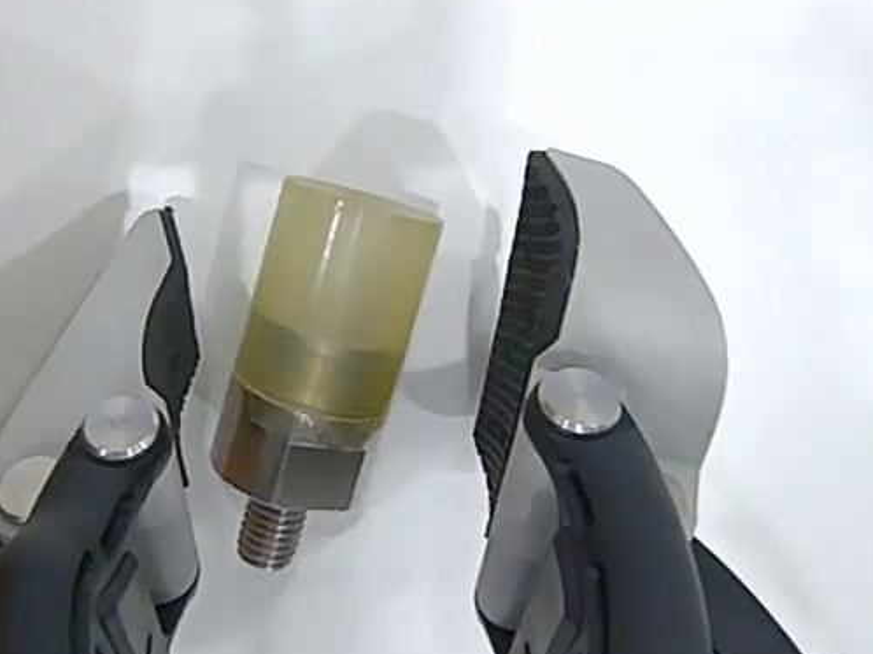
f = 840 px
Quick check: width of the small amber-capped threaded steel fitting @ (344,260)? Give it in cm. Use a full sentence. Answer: Measured across, the small amber-capped threaded steel fitting @ (344,260) comes to 2.3 cm.
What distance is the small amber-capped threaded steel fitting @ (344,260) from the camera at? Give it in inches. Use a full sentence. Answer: The camera sees the small amber-capped threaded steel fitting @ (344,260) at a depth of 4.5 in.
